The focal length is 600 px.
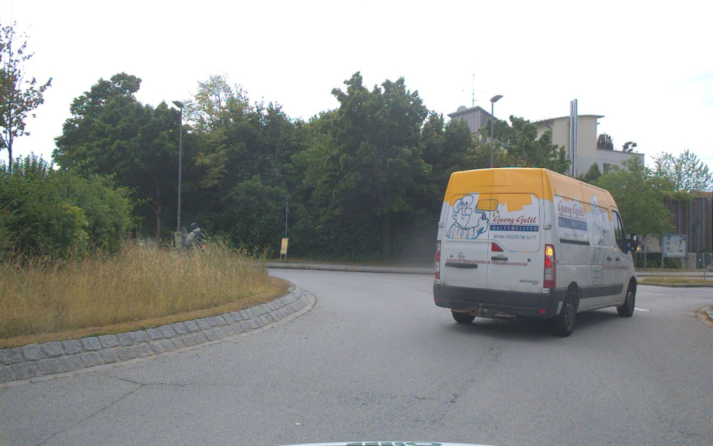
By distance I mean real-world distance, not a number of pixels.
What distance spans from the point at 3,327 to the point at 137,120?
30.3 m

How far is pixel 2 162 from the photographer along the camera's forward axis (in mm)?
12072

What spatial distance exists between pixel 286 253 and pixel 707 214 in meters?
35.3

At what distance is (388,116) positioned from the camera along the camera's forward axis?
29.6m

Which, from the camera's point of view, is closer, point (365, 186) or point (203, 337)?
point (203, 337)

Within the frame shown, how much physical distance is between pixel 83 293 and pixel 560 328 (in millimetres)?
6831

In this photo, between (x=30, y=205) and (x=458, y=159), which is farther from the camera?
(x=458, y=159)

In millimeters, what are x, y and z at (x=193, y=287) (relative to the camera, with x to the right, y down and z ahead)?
(-2759, 1062, 9790)

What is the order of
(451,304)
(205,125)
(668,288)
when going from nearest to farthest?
(451,304)
(668,288)
(205,125)

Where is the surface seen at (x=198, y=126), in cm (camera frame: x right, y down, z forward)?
(-975, -527, 3558)

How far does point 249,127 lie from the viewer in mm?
35469

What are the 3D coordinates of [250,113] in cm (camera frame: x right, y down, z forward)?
(-725, -657, 3904)

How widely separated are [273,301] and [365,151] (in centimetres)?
1954

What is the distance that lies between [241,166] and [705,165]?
44.0m

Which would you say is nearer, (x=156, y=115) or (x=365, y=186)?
(x=365, y=186)

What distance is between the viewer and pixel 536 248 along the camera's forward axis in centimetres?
854

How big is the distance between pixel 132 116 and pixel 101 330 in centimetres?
3192

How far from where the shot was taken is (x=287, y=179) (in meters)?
35.4

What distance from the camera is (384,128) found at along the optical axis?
98.3 ft

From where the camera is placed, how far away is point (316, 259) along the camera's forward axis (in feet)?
106

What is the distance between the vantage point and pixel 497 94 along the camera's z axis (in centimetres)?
3008

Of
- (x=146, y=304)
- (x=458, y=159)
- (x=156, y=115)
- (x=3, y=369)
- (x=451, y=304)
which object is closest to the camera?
(x=3, y=369)

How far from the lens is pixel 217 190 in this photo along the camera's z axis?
40376 mm
